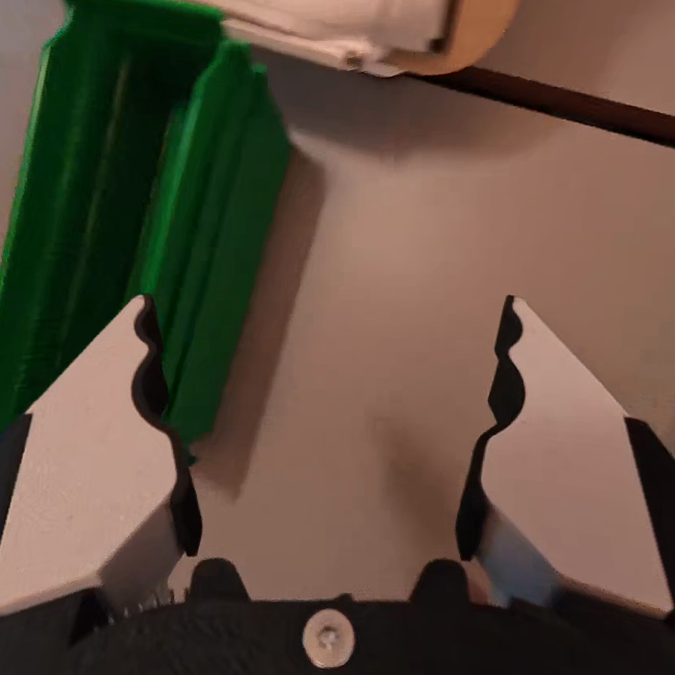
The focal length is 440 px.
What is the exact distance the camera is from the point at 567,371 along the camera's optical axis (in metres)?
0.097

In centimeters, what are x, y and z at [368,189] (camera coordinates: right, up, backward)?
(2.6, 12.3, -36.4)

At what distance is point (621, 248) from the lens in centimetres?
32.9

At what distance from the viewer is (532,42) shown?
33.3 cm

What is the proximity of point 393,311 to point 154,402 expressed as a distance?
28.1 cm

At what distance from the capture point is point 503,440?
80 millimetres

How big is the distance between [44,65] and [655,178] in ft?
1.318

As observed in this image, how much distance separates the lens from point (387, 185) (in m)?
0.361

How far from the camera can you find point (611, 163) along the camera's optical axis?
1.072 feet

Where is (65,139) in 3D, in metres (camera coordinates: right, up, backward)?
(-0.167, 0.121, -0.266)

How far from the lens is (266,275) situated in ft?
1.267

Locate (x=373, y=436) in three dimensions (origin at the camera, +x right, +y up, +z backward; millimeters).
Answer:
(30, -83, -374)

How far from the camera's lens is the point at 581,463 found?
0.076 meters

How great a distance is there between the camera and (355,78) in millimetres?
362
